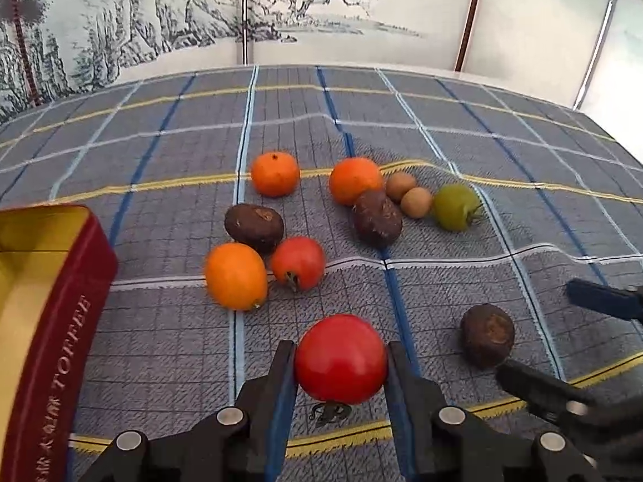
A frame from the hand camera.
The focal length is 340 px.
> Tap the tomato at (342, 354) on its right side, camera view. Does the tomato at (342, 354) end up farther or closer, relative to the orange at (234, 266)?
closer
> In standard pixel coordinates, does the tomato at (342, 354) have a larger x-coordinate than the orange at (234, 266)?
yes
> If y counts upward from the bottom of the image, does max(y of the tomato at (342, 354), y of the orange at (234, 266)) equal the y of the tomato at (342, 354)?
no
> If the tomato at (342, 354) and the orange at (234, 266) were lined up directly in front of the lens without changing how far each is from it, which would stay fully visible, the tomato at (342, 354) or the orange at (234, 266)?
the tomato
